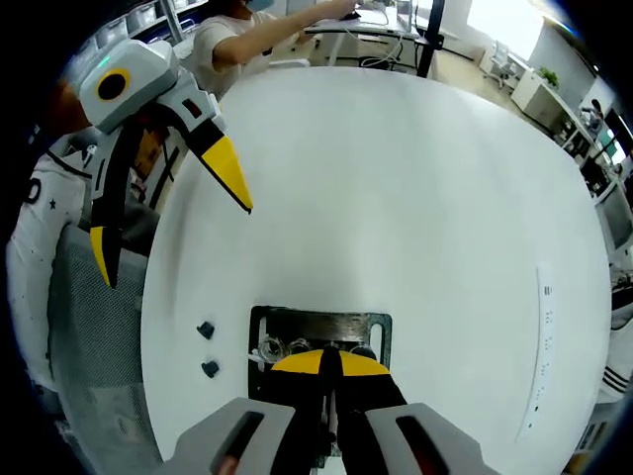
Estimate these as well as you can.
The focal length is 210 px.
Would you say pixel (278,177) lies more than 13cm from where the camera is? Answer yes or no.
Yes.
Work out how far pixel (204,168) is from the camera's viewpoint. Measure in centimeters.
Roughly 26.3cm.
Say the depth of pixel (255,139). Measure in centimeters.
27.4cm or so.
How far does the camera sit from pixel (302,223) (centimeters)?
Depth: 22.8cm.
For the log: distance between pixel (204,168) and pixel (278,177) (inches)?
About 5.1in.
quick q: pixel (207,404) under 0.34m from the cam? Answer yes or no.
Yes.
